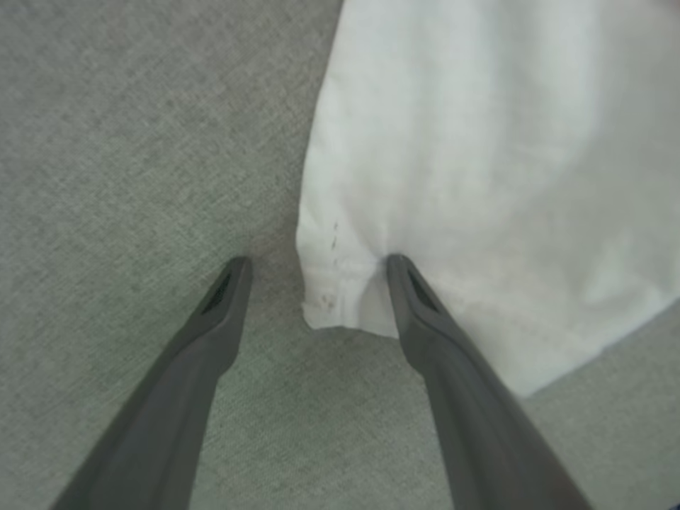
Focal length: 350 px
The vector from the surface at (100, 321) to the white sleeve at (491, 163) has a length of 0.114 m.
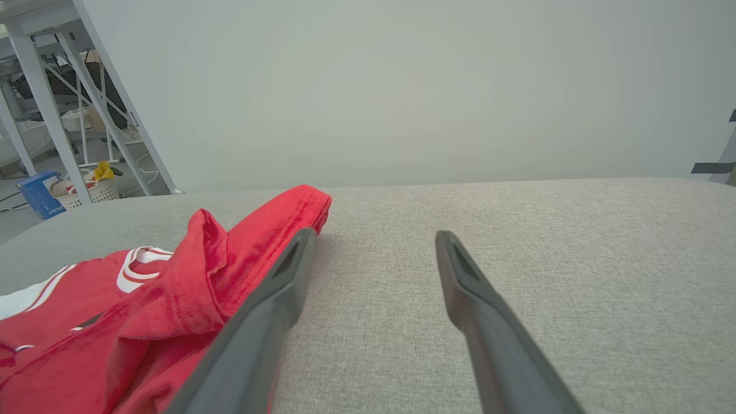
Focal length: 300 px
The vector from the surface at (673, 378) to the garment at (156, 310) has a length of 0.292 m.
